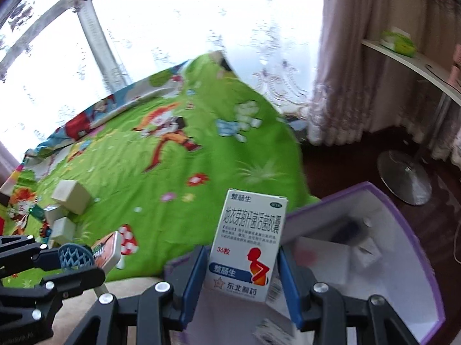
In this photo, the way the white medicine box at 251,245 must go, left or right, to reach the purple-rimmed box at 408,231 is right.
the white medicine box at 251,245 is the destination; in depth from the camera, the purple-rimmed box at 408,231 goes closer
